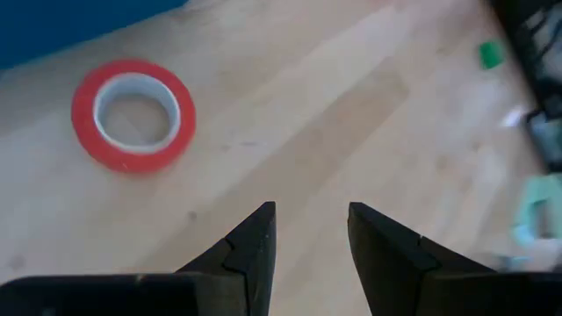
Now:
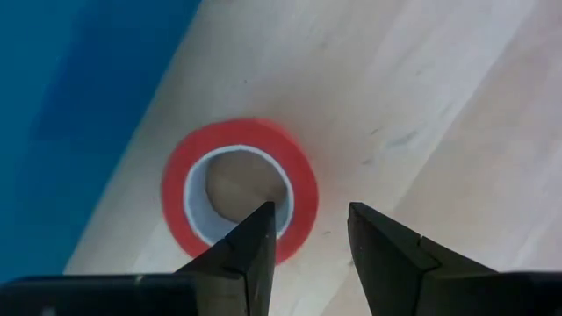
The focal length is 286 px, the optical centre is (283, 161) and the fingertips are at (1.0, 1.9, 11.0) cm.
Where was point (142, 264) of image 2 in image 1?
out of view
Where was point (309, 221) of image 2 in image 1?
[178, 152]
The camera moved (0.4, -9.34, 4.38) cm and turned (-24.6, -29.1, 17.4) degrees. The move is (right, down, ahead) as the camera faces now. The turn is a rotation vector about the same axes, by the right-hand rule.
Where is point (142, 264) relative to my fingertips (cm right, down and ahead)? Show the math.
Match in image 1: out of view, so can't triangulate
Depth by eye ≈ 13.9 cm
Right of the camera = (x - centre x) * depth / focal length = (142 - 283) * 13.9 / 286 = -6.9 cm
Down from the camera = (y - centre y) * depth / focal length = (264 - 161) * 13.9 / 286 = 5.0 cm
From the fingertips = (right, down, depth) - fingertips = (-6.9, 5.0, 13.9) - (1.0, 1.9, 11.0) = (-7.9, 3.1, 2.9) cm
Would the fingertips close on that exact spot? no
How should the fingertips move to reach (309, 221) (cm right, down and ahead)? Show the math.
Match in image 1: (178, 152)
Lens distortion: small
Corrected for the turn = (178, 152) rotated by (24.6, 29.1, -17.4) degrees = (308, 35)
Disparity in y = 35 - 221 = -186 px
Pixels from centre = 35 - 161 = -126 px
Depth = (focal length * move down - pixels from centre * move ahead) / disparity = (286 * (-9.34) - (-126) * 4.38) / (-186) = (-2671.24 - (-551.88)) / (-186) = -2119.36 / (-186) = 11.4 cm
Right of the camera = (x - centre x) * depth / focal length = (309 - 283) * 11.4 / 286 = 1.0 cm
Down from the camera = (y - centre y) * depth / focal length = (221 - 161) * 11.4 / 286 = 2.4 cm
From the fingertips = (right, down, depth) - fingertips = (1.0, 2.4, 11.4) - (1.0, 1.9, 11.0) = (0.0, 0.5, 0.4) cm
Would the fingertips close on that exact spot? yes
